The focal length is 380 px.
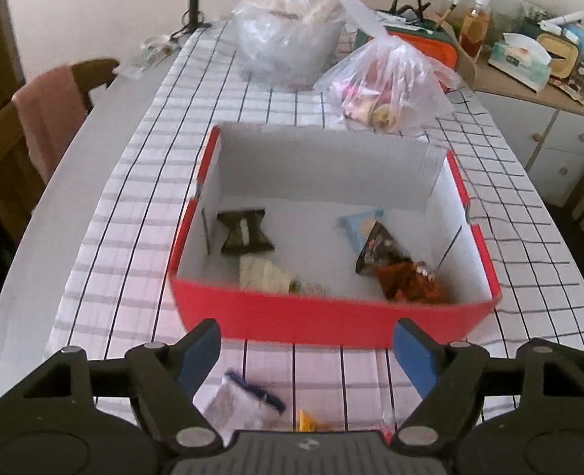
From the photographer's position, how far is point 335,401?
0.32m

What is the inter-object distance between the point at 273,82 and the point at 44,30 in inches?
30.85

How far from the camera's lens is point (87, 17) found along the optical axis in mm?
820

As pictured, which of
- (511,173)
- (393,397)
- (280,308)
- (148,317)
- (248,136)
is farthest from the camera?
(511,173)

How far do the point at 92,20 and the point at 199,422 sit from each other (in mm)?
1137

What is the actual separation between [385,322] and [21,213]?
0.76m

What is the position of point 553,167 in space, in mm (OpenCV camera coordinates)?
(776, -207, 921)

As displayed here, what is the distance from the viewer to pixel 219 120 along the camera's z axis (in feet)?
1.94

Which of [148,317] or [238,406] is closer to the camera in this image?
[238,406]

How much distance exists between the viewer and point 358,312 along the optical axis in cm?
28.5

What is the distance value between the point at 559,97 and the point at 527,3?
0.33 metres

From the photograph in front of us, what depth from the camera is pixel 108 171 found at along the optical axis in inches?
19.60

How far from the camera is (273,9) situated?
0.59 metres

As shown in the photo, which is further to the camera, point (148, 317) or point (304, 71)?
point (304, 71)

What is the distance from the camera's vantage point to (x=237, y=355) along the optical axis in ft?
1.14

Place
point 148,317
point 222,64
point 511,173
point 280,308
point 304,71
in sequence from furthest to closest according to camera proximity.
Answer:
point 222,64, point 304,71, point 511,173, point 148,317, point 280,308

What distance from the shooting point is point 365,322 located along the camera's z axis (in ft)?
0.98

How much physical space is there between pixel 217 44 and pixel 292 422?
0.76m

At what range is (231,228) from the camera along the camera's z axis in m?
0.43

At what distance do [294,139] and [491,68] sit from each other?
0.73 metres

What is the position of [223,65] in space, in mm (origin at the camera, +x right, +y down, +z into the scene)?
(-145, -356, 722)

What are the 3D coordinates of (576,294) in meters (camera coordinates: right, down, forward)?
(0.393, 0.080, 0.413)

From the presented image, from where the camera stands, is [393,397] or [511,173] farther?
[511,173]
